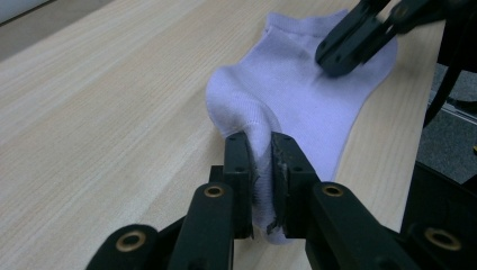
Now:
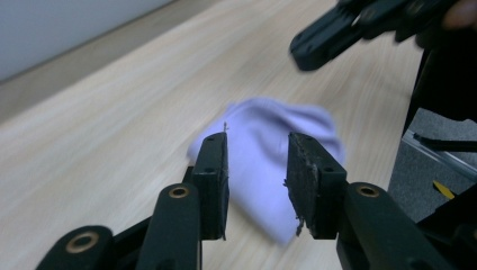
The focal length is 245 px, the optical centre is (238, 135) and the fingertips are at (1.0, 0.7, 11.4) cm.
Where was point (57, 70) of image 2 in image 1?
[29, 24]
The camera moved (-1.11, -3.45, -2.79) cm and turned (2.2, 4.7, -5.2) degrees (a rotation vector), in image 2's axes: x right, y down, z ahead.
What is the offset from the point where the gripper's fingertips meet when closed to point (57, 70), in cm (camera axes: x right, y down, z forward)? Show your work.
In image 1: (29, 24)
Lens distortion: small
Corrected for the turn = (29, 24) rotated by (-2.2, -4.7, 5.2) degrees = (8, 7)
Disparity in y = 7 - 70 = -63 px
Pixels from centre = 7 - 135 = -128 px
Depth = (focal length × move down - pixels from centre × move ahead) / disparity = (245 × (-3.45) - (-128) × (-2.79)) / (-63) = (-845.25 - 357.12) / (-63) = -1202.37 / (-63) = 19.1 cm
Right of the camera ≈ -14.3 cm
Down from the camera ≈ -5.1 cm
From the fingertips = (right, down, depth) - fingertips = (-14.3, -5.1, 19.1) - (1.0, 0.7, 11.4) = (-15.3, -5.8, 7.7) cm
Is that point where the fingertips would close? no
